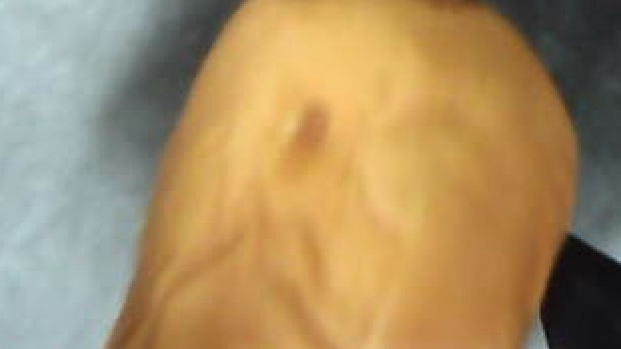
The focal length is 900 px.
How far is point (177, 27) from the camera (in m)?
0.144
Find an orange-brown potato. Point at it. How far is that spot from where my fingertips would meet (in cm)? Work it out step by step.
Where the fingertips would meet: pixel (235, 260), depth: about 12.3 cm
Orange-brown potato: pixel (361, 207), depth: about 9.6 cm
Ahead = object depth - fingertip depth = 9.6 - 12.3 = -2.7 cm
Right of the fingertips: about 1.3 cm
Down from the fingertips: about -1.2 cm
Distance = sqrt(ahead^2 + right^2 + down^2) = sqrt((-2.7)^2 + 1.3^2 + (-1.2)^2) = 3.2 cm
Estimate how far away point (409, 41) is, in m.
0.102
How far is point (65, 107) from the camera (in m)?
0.153
